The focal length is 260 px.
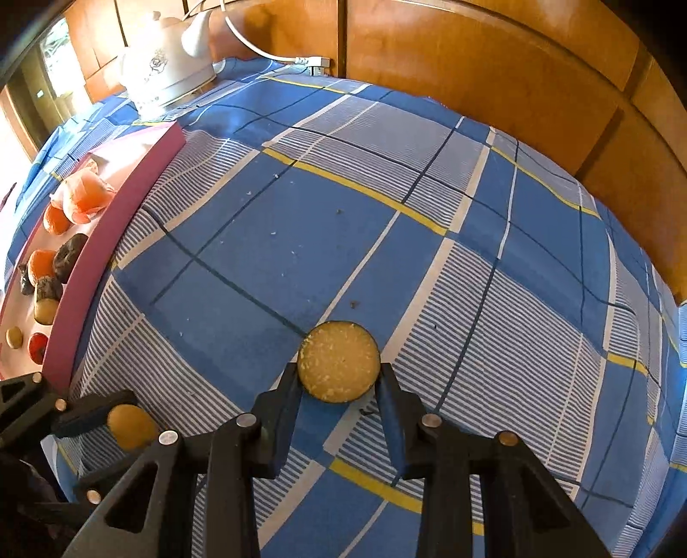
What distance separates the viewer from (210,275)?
0.490 ft

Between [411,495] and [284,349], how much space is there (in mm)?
101

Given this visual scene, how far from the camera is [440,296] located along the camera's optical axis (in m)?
0.146

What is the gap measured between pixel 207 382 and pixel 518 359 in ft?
0.587

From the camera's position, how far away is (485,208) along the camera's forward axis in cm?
17.6

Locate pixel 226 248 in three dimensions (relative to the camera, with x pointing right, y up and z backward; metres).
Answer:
(-0.072, 0.034, -0.158)

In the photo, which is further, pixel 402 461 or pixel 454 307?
pixel 454 307

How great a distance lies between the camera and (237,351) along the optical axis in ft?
0.431

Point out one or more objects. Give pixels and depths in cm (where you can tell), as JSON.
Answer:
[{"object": "cloth", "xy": [386, 257], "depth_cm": 15.7}, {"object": "white kettle", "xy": [168, 72]}, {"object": "cut fruit", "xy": [338, 360], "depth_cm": 10.5}]

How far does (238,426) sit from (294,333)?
69mm

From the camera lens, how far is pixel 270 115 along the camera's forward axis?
0.728ft

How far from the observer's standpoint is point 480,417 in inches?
4.62

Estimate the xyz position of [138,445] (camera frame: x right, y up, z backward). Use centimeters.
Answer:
(-9.5, -6.9, -8.4)

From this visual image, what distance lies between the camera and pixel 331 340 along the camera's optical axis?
0.355 feet

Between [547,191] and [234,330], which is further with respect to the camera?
[547,191]

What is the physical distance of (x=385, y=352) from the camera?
0.133m

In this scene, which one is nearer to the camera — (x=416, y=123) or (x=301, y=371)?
(x=301, y=371)

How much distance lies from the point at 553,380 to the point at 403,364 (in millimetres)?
109
